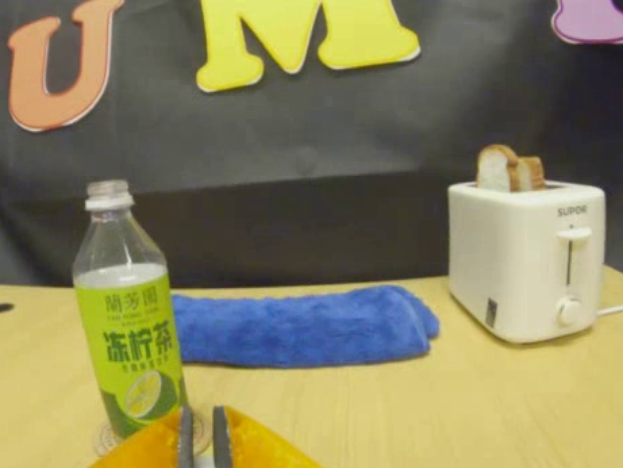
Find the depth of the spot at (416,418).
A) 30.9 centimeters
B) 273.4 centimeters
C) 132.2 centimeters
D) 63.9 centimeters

A

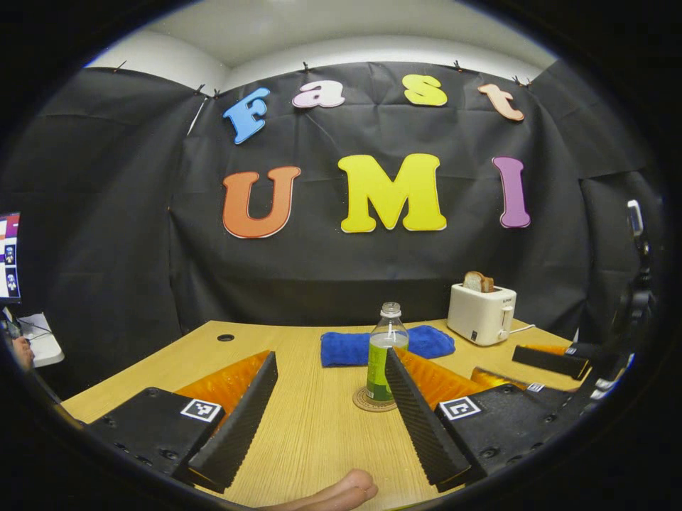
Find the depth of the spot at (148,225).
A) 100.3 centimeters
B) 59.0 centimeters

B

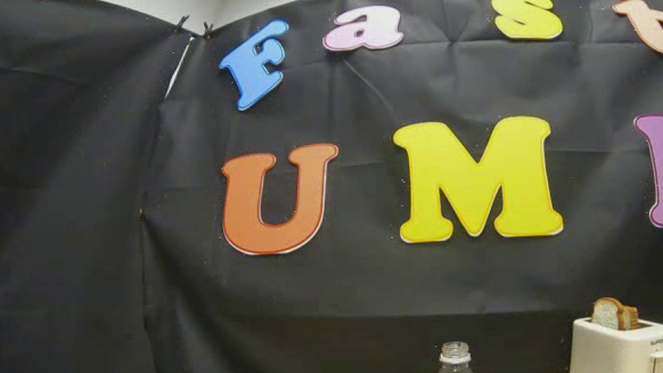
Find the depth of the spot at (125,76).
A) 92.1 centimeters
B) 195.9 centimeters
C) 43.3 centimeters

A

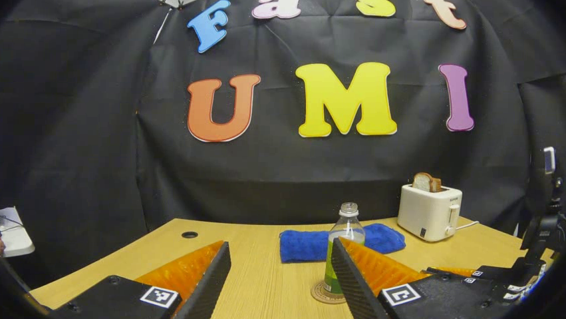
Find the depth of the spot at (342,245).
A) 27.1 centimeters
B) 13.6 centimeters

B

